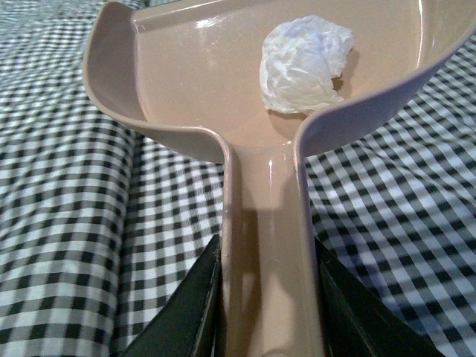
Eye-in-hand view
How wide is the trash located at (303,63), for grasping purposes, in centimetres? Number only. 4.4
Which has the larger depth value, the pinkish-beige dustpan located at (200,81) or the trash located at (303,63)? pinkish-beige dustpan
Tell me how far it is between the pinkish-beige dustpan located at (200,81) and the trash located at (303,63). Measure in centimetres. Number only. 7.9
